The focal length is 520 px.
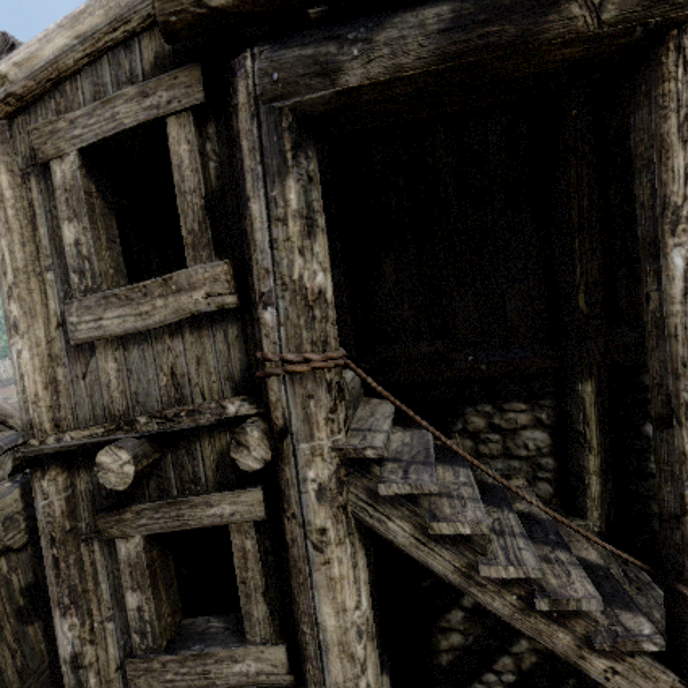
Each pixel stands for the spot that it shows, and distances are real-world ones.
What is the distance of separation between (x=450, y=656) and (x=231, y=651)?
118 inches

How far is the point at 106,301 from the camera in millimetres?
3634

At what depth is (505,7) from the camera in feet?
9.98

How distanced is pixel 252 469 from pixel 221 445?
0.45 m

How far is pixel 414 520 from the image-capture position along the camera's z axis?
338cm

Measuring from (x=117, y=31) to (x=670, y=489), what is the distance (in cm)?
446

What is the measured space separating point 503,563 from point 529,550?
0.26 m

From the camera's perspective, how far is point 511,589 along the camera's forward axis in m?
3.31

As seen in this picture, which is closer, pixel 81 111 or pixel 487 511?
pixel 81 111

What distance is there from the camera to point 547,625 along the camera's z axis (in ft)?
10.8

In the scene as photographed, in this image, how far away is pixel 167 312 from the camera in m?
3.60

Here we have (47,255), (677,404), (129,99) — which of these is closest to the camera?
(677,404)

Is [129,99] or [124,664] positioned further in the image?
[124,664]

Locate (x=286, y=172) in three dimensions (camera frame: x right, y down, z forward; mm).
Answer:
(-372, -1013, 3258)

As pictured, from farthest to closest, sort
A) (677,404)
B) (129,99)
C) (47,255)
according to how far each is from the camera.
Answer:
(47,255), (129,99), (677,404)

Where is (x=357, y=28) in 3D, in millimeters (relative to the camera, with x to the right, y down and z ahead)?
(46, -1740, 3165)

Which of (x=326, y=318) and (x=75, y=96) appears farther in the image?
(x=75, y=96)

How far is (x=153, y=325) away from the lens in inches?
143

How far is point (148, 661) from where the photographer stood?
3.68 meters

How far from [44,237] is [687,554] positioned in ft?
15.5

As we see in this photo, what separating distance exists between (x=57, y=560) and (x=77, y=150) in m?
3.12

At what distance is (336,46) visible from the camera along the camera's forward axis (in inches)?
124

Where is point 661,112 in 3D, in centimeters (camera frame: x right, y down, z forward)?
(161, -116, 307)
